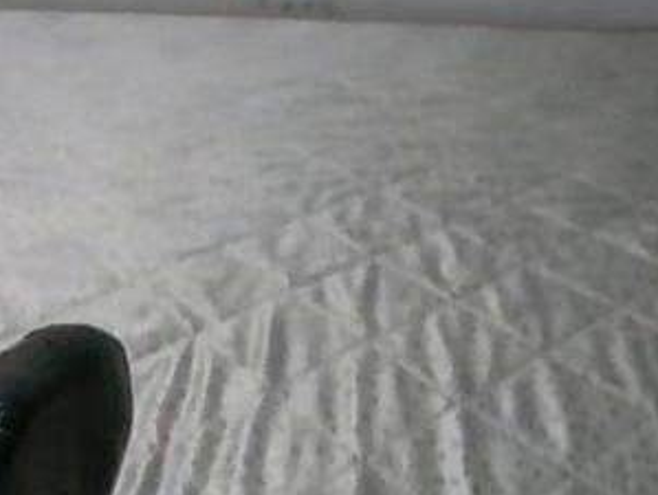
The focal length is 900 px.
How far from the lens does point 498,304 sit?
28.58 inches

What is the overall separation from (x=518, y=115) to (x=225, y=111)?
1.103 ft

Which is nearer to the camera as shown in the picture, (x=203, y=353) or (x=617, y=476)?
(x=617, y=476)

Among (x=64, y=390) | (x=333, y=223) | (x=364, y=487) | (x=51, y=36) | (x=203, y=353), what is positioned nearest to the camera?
(x=64, y=390)

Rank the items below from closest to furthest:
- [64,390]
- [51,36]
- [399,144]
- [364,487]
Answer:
[64,390] < [364,487] < [399,144] < [51,36]

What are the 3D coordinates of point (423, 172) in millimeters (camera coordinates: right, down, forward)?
(97, -75, 922)

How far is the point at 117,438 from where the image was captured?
10.3 cm

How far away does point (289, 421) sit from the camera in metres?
0.605

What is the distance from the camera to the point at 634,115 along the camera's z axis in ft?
3.447

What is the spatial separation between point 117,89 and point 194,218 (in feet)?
1.092

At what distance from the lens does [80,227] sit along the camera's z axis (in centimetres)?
82.4

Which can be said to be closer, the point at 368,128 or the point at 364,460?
the point at 364,460

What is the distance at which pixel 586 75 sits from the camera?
1.150 metres

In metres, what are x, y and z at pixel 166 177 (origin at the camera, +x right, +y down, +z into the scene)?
(-0.162, -0.068, 0.908)

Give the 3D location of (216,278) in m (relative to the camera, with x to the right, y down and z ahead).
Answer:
(-0.094, 0.027, 0.753)

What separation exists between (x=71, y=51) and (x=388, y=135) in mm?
472

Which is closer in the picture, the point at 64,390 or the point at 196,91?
the point at 64,390

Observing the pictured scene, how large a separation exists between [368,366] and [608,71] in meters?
0.683

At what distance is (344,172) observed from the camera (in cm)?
92.0

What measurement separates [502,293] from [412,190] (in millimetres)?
188

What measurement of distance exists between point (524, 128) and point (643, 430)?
0.484 m

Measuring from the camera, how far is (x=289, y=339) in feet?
2.239

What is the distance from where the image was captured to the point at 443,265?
77.7 cm
